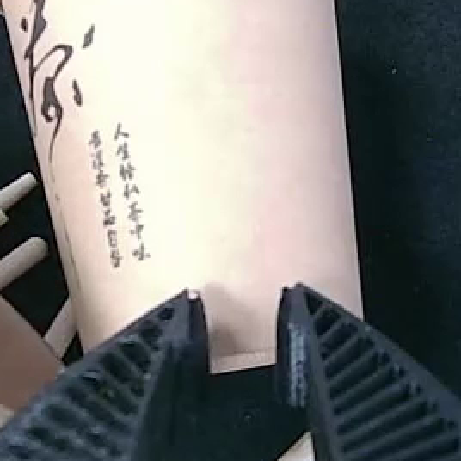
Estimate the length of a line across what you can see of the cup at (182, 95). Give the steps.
Real size ≈ 5.6 cm
Edges: (26, 105), (340, 86)
Size in pixels = √((340 - 26)² + (105 - 86)²) = 315 px
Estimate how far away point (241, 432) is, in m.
0.17
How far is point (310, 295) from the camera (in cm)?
12.2
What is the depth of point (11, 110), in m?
0.19
